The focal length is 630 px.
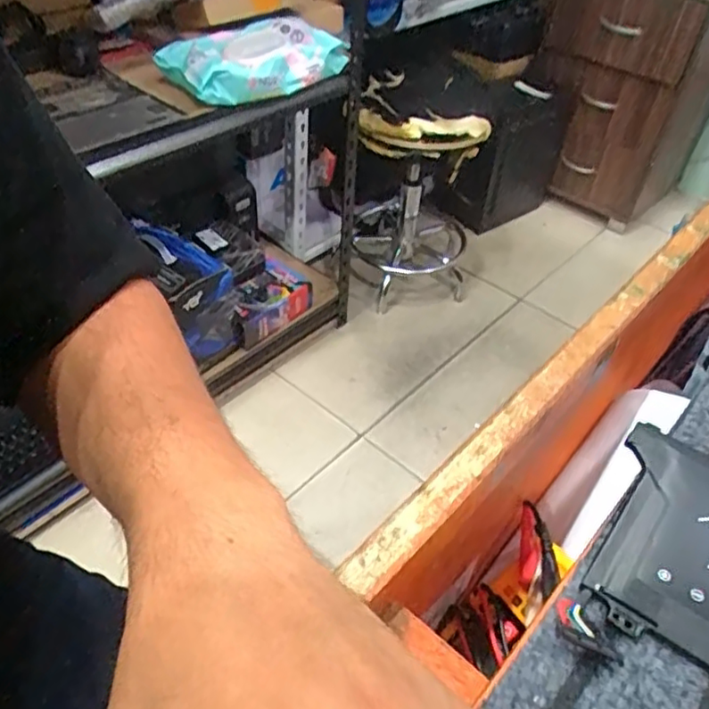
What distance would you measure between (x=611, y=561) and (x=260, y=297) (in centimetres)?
113.6

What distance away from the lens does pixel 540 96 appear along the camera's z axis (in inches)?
70.33

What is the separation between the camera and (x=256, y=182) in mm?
1587

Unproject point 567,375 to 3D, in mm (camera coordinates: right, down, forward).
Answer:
(105, 10, 310)

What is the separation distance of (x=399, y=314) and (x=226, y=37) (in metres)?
0.77

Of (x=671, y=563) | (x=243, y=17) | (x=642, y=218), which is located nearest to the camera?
(x=671, y=563)

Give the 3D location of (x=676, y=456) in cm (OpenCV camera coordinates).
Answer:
(13.8, 4.4, 26.8)

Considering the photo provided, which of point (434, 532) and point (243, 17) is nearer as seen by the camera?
point (434, 532)

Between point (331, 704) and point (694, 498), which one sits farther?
point (694, 498)

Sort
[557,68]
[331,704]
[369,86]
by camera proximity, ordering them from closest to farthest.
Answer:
[331,704]
[369,86]
[557,68]

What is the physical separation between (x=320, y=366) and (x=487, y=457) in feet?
3.72

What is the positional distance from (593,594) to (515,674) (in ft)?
0.14

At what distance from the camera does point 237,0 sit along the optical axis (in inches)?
39.67

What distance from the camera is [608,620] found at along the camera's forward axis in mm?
217

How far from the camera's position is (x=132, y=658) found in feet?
0.54

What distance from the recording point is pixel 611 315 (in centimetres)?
34.6

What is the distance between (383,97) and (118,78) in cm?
62.0

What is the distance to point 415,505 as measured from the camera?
256 millimetres

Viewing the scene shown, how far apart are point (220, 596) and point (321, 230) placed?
5.133 feet

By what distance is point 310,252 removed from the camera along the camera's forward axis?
1705 mm

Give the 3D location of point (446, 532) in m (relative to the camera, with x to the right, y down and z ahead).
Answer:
(0.038, 0.074, 0.259)

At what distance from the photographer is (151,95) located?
914mm

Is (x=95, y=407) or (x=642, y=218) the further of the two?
(x=642, y=218)
